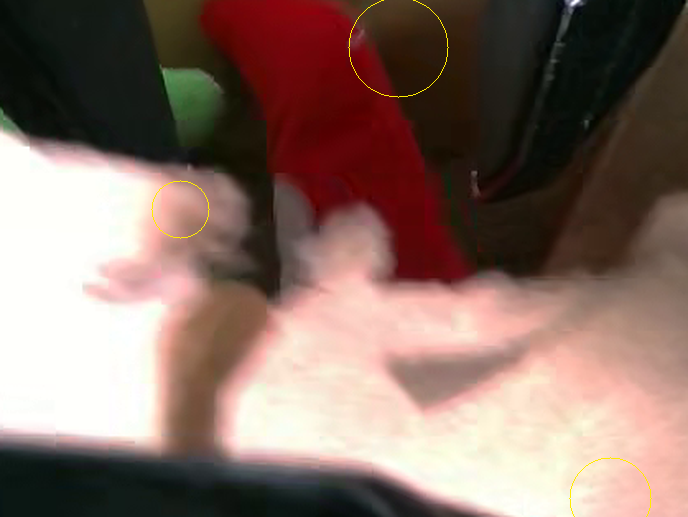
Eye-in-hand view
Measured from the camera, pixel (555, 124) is 0.073 meters away.
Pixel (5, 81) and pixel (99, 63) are 0.010 meters apart.
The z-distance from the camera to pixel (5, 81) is 0.070 meters.
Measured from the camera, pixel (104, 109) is 0.077 meters away.
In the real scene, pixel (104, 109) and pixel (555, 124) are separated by 0.053 meters, point to point.
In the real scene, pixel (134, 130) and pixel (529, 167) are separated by 0.050 meters, point to point.
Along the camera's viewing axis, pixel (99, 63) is 0.076 meters out.
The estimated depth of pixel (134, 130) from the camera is 0.082 meters.
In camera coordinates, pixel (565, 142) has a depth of 0.076 meters.
